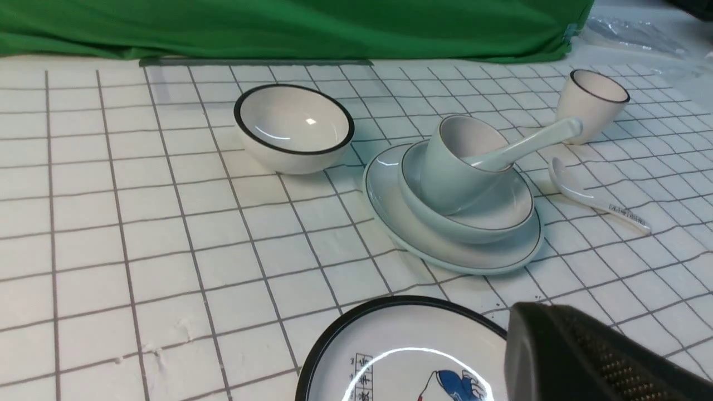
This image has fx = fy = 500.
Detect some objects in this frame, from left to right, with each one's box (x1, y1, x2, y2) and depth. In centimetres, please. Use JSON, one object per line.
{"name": "green cloth", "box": [0, 0, 593, 62], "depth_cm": 77.4}
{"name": "white bowl with black rim", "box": [234, 84, 354, 174], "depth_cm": 50.4}
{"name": "white plate with black rim", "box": [295, 296, 507, 401], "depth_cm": 37.0}
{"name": "white plate with black rim", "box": [362, 144, 544, 275], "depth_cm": 47.6}
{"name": "light blue bowl", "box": [398, 141, 534, 244], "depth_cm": 47.4}
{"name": "light blue cup", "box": [421, 115, 512, 216], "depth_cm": 43.6}
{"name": "white spoon", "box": [463, 117, 583, 172], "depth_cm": 40.1}
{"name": "white spoon", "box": [549, 158, 651, 234], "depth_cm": 57.1}
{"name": "white cup", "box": [555, 70, 631, 145], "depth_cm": 60.0}
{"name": "clear plastic bag", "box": [581, 16, 689, 59], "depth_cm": 101.2}

